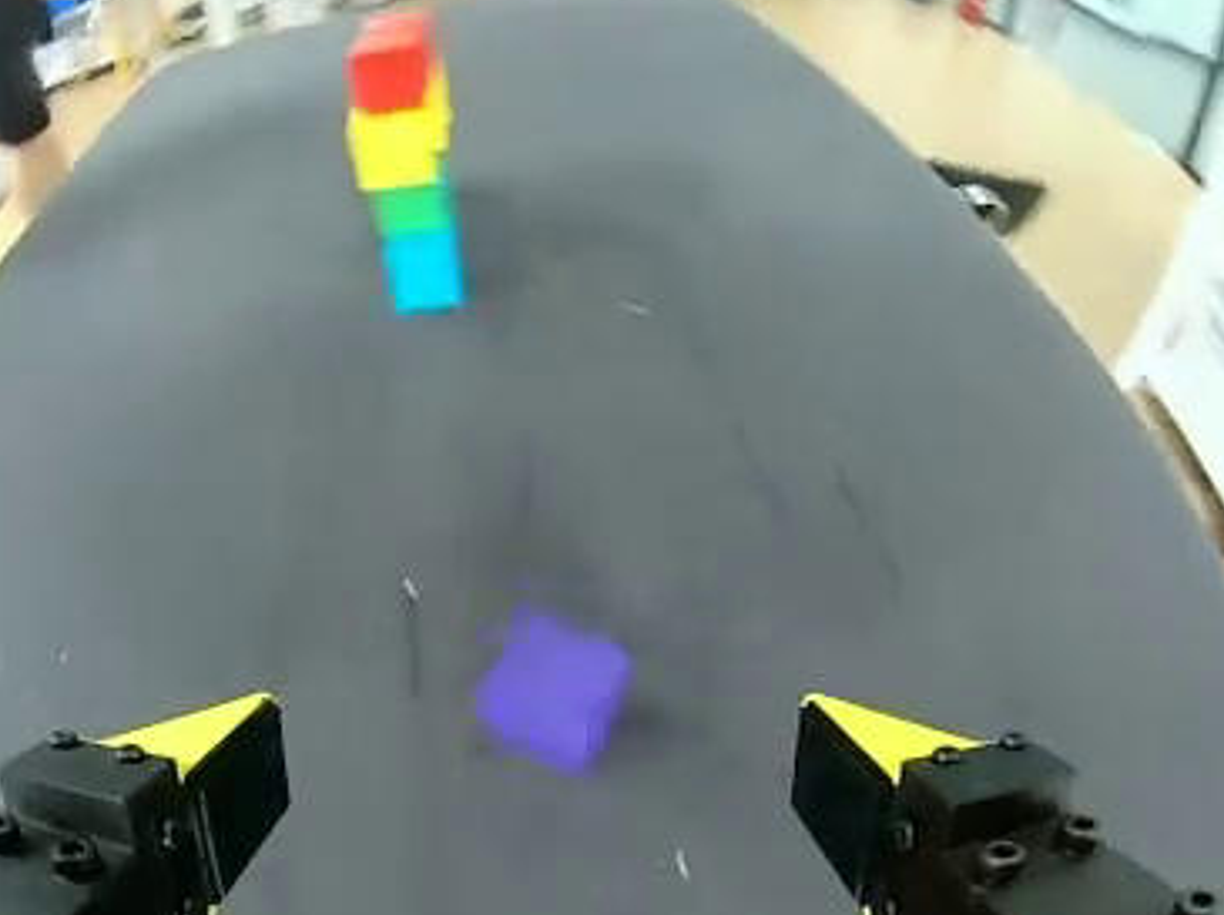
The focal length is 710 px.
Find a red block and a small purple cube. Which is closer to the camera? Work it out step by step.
Red block: at (390, 55), depth: about 24.9 cm
Small purple cube: at (554, 685), depth: about 17.4 cm
Comparison: 17.4 < 24.9
Closer: small purple cube
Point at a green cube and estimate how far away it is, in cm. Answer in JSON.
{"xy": [404, 212], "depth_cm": 29.1}
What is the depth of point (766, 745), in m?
0.189
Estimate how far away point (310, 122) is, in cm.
48.1
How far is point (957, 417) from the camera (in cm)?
26.3
